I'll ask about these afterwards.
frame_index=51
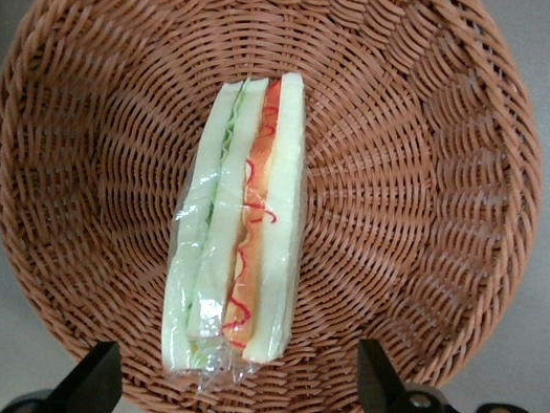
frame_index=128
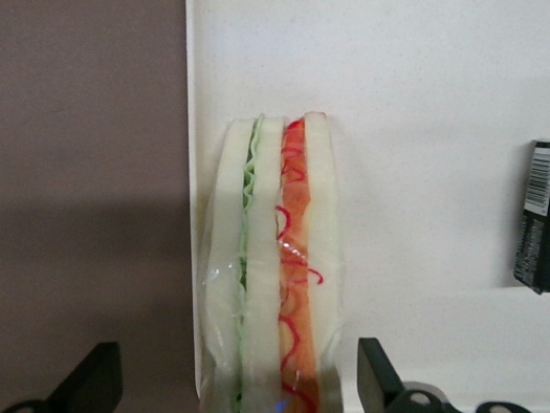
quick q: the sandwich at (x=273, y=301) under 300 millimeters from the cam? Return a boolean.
true
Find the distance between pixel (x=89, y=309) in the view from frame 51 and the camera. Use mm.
261 millimeters
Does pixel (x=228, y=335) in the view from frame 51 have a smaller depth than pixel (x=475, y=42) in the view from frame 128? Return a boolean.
true
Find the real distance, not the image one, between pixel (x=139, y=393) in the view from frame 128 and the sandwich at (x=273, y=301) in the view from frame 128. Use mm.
141 millimeters
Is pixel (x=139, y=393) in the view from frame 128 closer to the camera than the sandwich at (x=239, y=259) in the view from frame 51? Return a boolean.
false
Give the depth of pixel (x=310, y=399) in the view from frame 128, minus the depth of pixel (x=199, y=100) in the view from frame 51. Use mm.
-114 millimeters
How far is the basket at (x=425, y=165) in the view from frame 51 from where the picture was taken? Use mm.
236 millimeters
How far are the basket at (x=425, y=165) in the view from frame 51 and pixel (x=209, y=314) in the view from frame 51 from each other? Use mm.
154 millimeters
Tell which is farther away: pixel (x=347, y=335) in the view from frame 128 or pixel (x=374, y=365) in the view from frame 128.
pixel (x=347, y=335) in the view from frame 128
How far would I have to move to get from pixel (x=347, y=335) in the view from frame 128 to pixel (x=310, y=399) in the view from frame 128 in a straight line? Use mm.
94 millimeters
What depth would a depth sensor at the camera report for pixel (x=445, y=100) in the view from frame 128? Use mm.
197 millimeters
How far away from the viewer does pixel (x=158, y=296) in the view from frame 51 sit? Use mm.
282 millimeters
